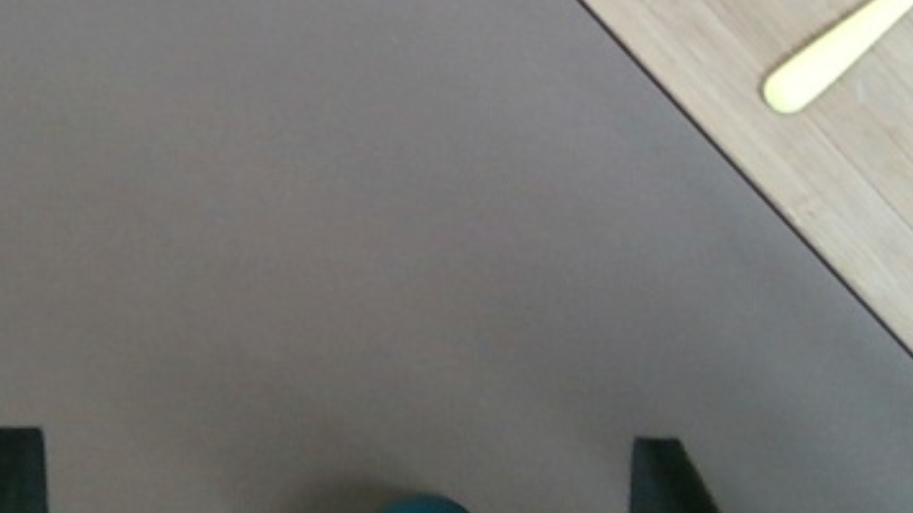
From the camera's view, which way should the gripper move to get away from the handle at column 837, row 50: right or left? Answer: Left
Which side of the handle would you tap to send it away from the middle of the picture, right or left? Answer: Left
